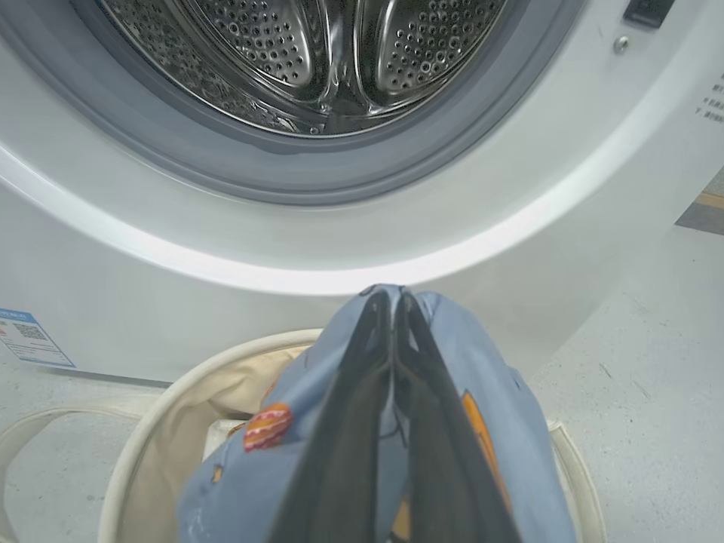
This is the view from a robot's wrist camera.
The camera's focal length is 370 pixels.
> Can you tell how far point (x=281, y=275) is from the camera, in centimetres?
That's 33.1 cm.
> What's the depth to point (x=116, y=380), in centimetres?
Looks like 50.2 cm.
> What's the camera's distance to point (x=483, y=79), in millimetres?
Looks like 207 mm.
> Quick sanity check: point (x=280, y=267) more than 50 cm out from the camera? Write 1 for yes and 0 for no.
0
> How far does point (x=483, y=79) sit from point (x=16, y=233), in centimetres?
approx 36.1 cm
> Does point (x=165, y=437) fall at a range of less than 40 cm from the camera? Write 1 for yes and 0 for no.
1
